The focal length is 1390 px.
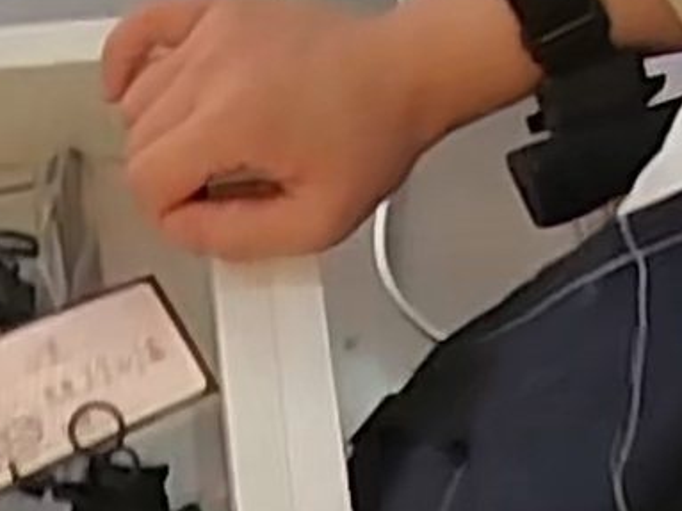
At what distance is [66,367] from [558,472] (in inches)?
9.14

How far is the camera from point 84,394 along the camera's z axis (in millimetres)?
479

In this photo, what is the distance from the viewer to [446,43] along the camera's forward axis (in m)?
0.469

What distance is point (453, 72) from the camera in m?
0.466

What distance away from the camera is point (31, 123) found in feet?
1.789

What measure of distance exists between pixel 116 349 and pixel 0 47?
0.388ft

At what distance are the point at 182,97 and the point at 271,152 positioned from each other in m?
0.035

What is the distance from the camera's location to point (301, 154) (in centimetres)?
45.5

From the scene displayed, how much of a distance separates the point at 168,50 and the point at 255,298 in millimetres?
96

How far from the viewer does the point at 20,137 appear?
0.556m

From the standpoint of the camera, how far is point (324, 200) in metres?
0.466

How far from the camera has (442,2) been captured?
0.482 m

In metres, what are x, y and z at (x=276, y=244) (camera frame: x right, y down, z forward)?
(-0.022, -0.004, 0.469)

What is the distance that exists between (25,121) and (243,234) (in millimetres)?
130

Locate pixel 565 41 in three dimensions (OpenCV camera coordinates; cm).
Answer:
(7.3, -7.0, 46.0)

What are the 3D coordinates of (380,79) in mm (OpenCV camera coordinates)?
(13, -58, 459)

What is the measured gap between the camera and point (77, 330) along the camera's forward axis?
1.591 ft

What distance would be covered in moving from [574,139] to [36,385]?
0.657ft
